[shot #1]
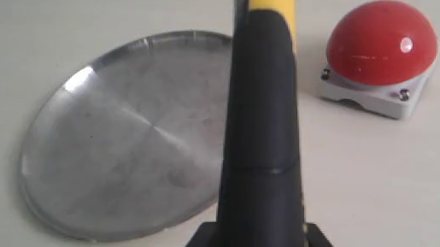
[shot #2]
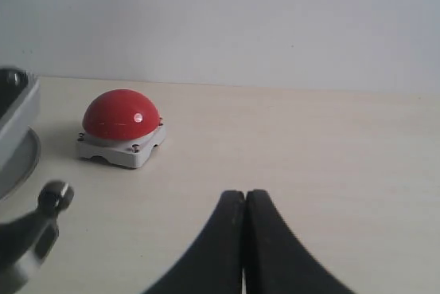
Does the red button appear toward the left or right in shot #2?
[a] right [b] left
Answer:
[b] left
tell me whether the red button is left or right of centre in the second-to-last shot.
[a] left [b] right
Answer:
[b] right
